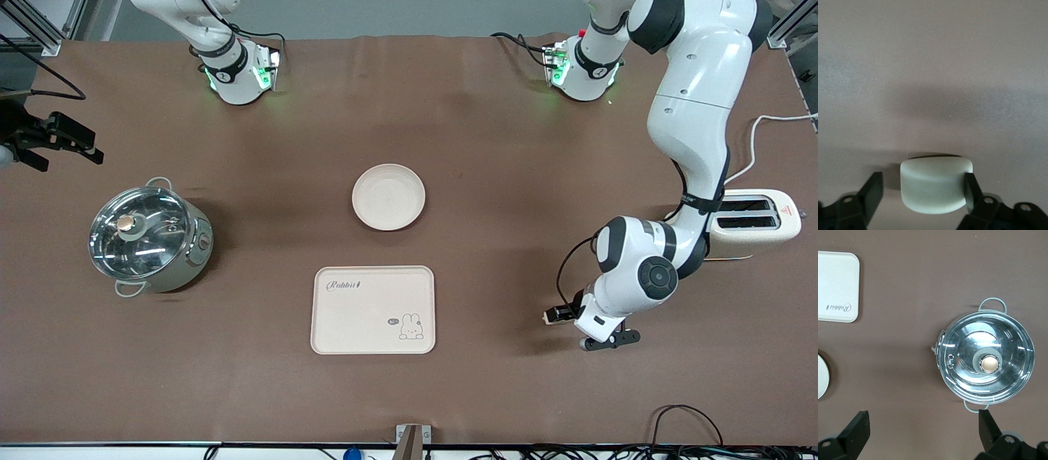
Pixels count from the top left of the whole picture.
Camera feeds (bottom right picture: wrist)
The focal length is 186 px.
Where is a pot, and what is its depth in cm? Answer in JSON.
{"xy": [987, 357], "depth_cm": 42.1}
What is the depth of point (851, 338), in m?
0.627
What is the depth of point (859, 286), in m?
0.602
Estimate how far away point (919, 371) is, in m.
0.625
